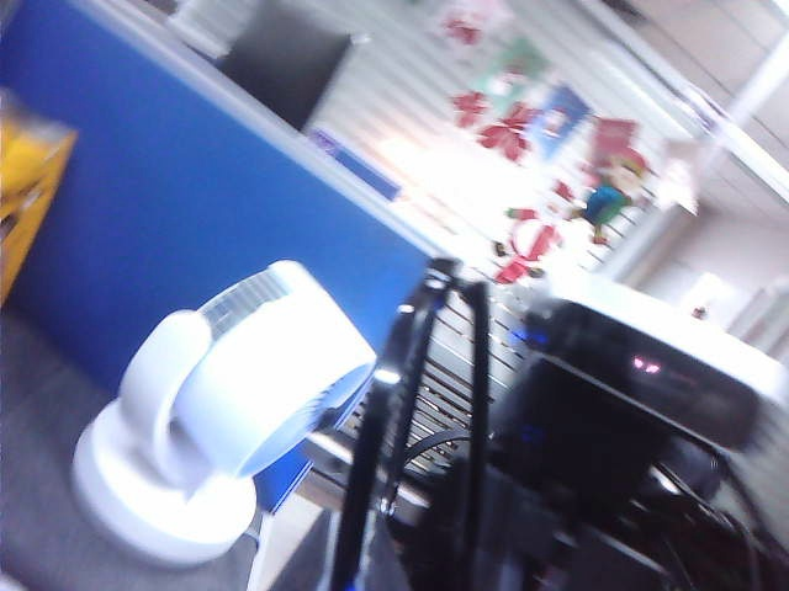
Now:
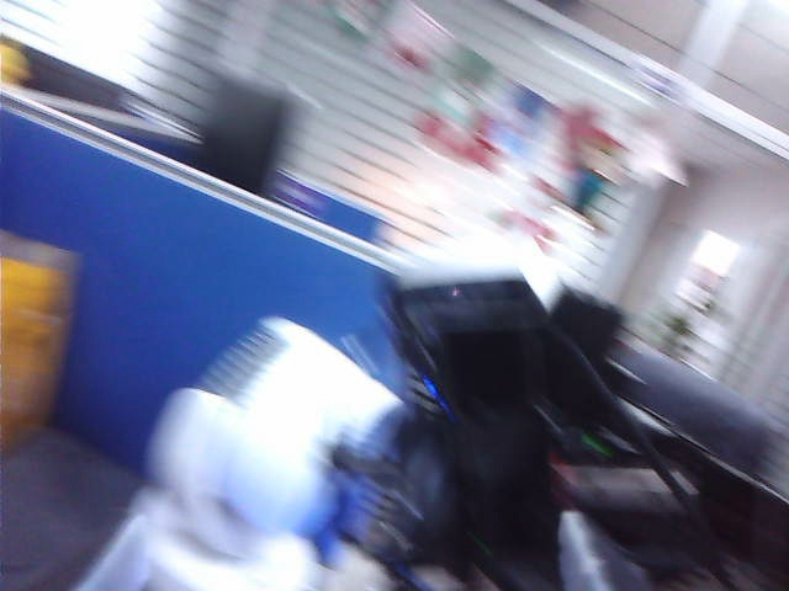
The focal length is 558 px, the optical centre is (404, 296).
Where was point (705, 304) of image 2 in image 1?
hidden
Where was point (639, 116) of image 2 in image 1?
[673, 143]
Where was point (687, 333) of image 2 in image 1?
hidden
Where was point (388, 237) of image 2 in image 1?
[398, 207]
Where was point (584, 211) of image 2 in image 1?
[598, 226]
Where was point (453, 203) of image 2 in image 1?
[470, 188]
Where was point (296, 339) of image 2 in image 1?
[298, 286]
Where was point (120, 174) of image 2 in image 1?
[147, 72]
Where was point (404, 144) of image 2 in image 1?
[436, 117]
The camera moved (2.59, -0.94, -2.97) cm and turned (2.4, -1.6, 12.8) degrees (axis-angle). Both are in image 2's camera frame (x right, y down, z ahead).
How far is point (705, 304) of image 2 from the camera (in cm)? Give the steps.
Same point in image 1: hidden, so can't triangulate
Depth by eye ≈ 222.8 cm
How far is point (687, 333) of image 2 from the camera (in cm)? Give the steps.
Same point in image 1: hidden, so can't triangulate
Depth by eye ≈ 224.8 cm
